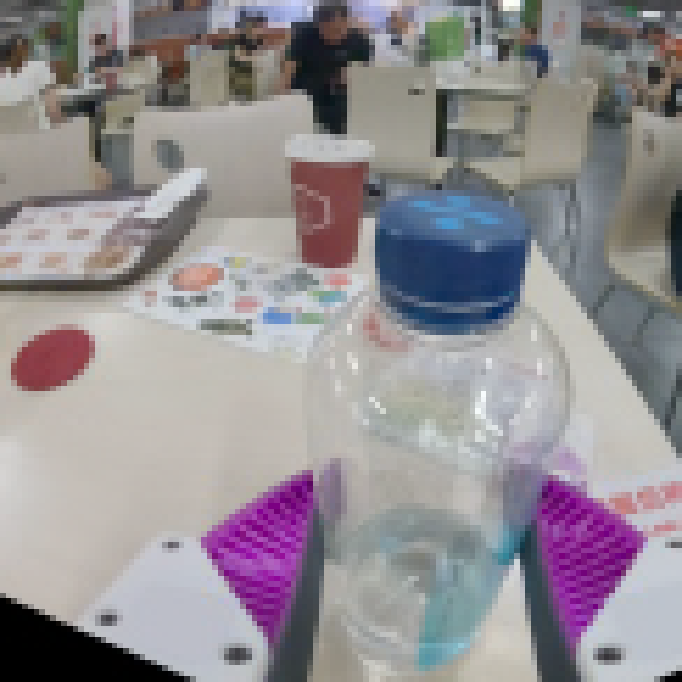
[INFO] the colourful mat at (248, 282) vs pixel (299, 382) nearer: pixel (299, 382)
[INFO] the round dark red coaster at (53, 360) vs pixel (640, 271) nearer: round dark red coaster at (53, 360)
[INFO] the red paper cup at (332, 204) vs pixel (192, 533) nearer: pixel (192, 533)
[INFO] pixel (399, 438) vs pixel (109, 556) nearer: pixel (399, 438)
